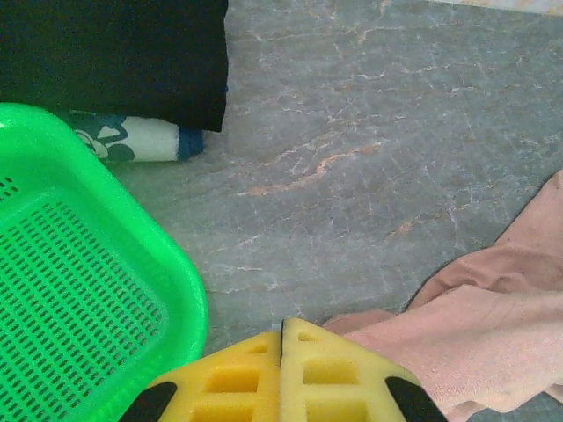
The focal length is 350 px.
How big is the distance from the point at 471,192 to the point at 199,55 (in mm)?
333

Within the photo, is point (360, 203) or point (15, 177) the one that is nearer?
point (15, 177)

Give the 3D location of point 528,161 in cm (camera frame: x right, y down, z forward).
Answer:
(31.2, -6.3, 42.6)

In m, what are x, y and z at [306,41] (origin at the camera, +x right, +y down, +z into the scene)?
(0.038, -0.219, 0.442)

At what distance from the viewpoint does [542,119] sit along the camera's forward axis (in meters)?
0.449

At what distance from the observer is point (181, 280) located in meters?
0.243

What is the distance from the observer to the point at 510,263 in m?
0.378

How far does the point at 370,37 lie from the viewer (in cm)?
45.7

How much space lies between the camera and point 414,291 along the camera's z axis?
14.13 inches

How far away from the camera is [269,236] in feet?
1.175

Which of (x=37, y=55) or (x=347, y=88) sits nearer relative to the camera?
(x=37, y=55)

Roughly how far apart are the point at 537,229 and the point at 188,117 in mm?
404

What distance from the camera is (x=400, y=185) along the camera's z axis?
39.4 cm

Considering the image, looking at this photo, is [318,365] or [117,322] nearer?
[318,365]

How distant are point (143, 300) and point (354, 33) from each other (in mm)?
413

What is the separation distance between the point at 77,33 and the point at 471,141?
0.428 metres

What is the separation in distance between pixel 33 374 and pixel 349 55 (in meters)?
0.478

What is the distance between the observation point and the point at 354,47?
1.472ft

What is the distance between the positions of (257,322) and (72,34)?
0.931 feet

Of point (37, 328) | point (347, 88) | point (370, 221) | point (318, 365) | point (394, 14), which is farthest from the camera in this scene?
point (394, 14)

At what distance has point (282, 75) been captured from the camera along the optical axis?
0.421 meters

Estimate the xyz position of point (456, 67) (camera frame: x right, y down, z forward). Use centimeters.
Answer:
(24.1, -19.4, 45.9)

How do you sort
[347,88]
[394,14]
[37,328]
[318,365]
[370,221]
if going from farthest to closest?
[394,14] → [347,88] → [370,221] → [37,328] → [318,365]
